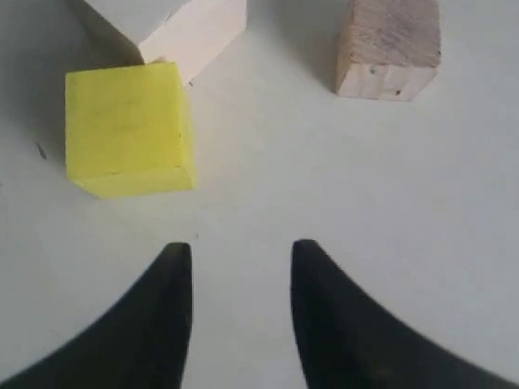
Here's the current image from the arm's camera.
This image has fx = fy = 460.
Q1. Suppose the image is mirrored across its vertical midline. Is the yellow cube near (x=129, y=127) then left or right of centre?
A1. right

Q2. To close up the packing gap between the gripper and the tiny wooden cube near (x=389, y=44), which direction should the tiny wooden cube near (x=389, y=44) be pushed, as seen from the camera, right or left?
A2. left

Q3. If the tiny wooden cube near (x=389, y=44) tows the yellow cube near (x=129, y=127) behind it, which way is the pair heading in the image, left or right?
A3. right

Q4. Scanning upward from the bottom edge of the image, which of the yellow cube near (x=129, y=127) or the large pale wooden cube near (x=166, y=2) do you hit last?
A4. the large pale wooden cube

